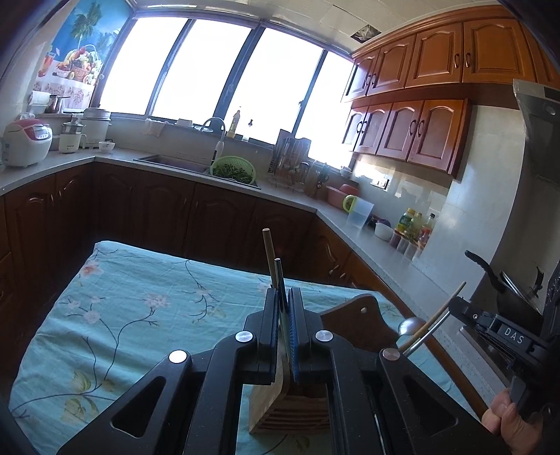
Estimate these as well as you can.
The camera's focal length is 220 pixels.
the wooden utensil holder at column 290, row 410 observed depth	14.7 cm
camera-to-flowered blue cloth at column 116, row 308 distance	26.5 cm
the surface at column 193, row 288 z distance from camera	39.5 cm
